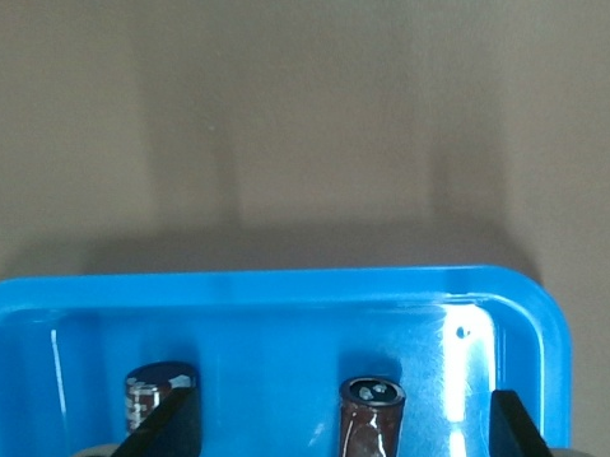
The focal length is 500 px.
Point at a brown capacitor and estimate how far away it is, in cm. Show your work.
Position in the image: (373, 401)
Edges: (339, 451), (395, 456)
Apparent size = sqrt((395 - 339)^2 + (456 - 451)^2) = 56 px
Physical size: about 2.4 cm
Distance from the camera = focal length * physical size / apparent size = 500 * 2.4 / 56 = 21.4 cm
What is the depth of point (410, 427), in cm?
23.4
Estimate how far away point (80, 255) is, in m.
0.234
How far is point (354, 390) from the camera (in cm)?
21.7
